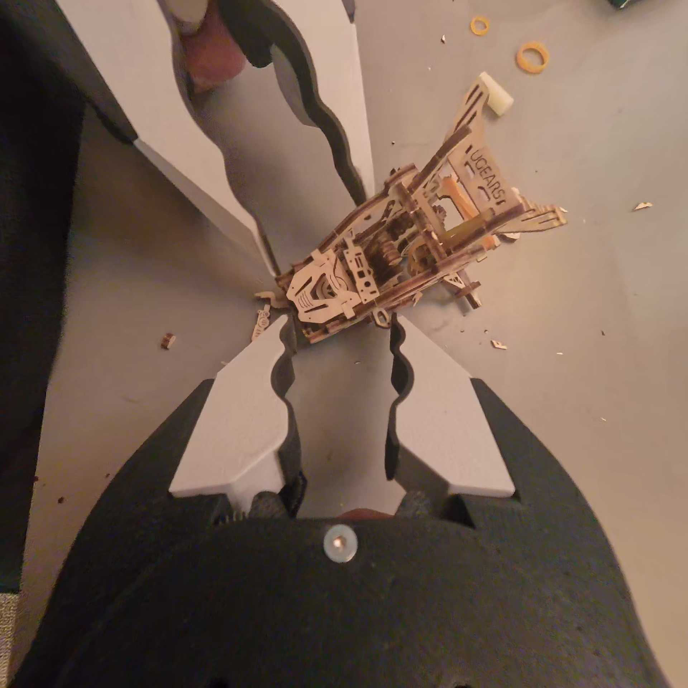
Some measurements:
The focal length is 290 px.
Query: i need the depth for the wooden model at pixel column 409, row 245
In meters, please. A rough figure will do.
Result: 0.13
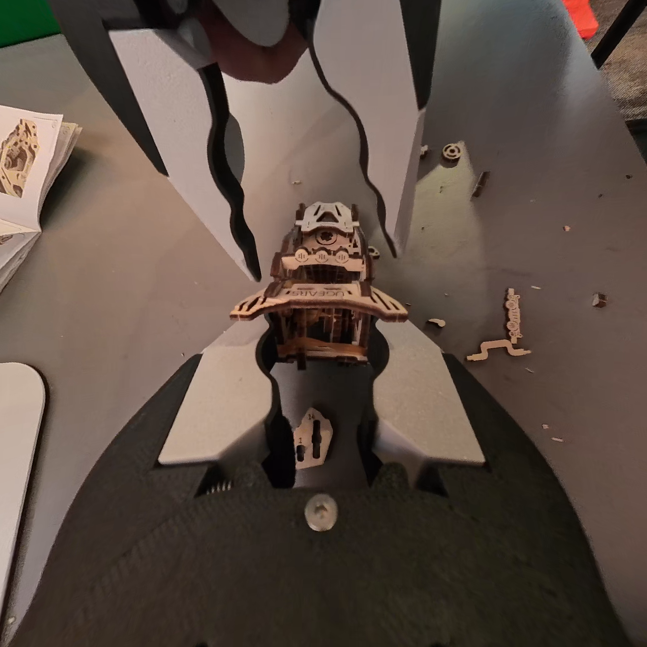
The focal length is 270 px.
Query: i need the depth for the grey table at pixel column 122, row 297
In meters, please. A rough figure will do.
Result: 0.19
